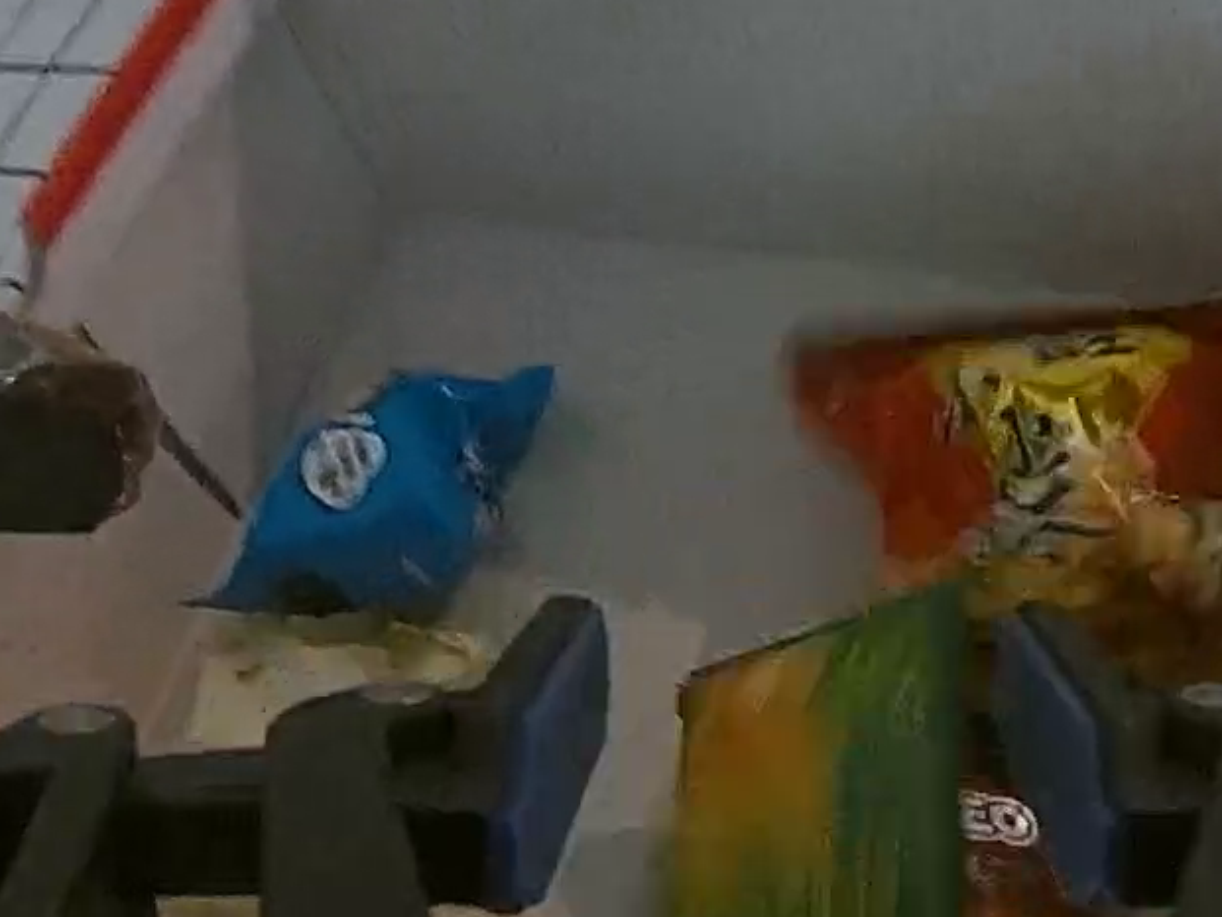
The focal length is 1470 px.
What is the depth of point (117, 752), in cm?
8.3
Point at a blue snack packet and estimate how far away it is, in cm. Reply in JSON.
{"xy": [378, 508], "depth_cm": 28.3}
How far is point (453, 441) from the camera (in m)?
0.30
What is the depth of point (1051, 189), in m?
0.31
